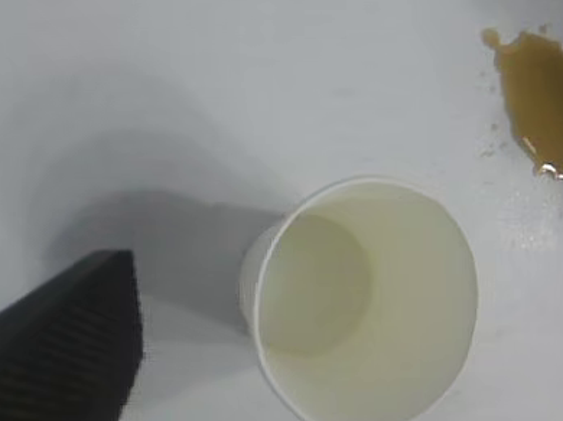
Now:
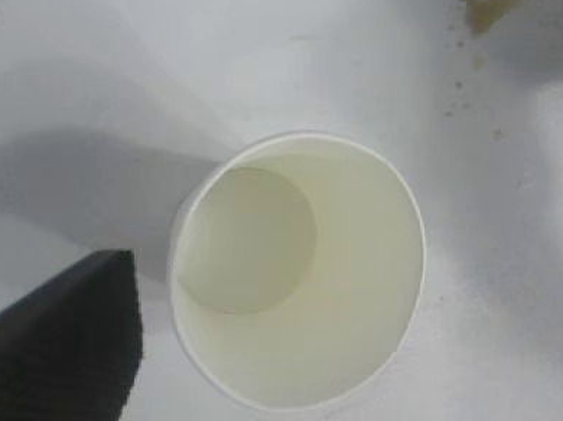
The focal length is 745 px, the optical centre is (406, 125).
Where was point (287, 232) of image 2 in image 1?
[347, 275]
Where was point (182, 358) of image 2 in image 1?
[257, 399]
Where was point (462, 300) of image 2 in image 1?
[516, 333]
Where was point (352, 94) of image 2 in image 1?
[399, 142]
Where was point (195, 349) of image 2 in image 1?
[276, 379]
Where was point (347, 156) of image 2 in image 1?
[399, 198]
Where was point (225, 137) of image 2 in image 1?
[286, 190]
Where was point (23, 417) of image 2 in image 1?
on the gripper
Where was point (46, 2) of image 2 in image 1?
[123, 78]
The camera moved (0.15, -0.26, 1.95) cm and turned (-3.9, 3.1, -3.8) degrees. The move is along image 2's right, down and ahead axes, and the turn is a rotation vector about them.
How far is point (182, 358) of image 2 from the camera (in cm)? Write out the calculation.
Match in image 1: (257, 399)
Lens distortion: small
With the camera's turn undone = (257, 399) rotated by (3.9, -3.1, 3.8) degrees = (202, 334)
Disparity in y = 334 − 358 = -24 px
Pixels from centre = 334 − 125 = 209 px
Depth = (focal length × move down − pixels from centre × move ahead) ÷ disparity = (745 × (-0.26) − 209 × 1.95) ÷ (-24) = (-193.7 − 407.55) ÷ (-24) = -601.25 ÷ (-24) = 25.1 cm
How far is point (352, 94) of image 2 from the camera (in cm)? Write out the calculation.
Match in image 1: (399, 142)
Lens distortion: small
With the camera's turn undone = (399, 142) rotated by (3.9, -3.1, 3.8) degrees = (359, 89)
Disparity in x = 359 − 352 = 7 px, too small to triangulate
Estimated depth ≈ 27.0 cm
